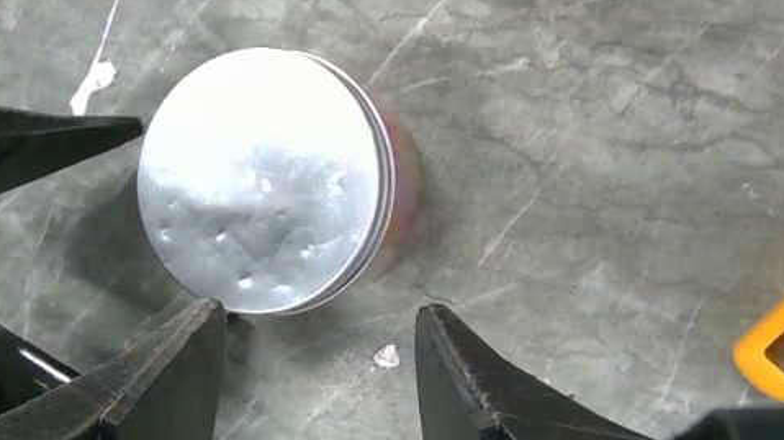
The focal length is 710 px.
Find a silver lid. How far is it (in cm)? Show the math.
Position in the image: (259, 174)
Endpoints: (261, 49), (261, 313)
Size in pixels = 313 - 49 = 264 px
Actual size ≈ 8.0 cm
Distance from the camera = focal length * actual size / size in pixels = 710 * 8.0 / 264 = 21.5 cm
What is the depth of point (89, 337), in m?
0.319
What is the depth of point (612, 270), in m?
0.244
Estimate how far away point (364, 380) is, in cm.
27.5
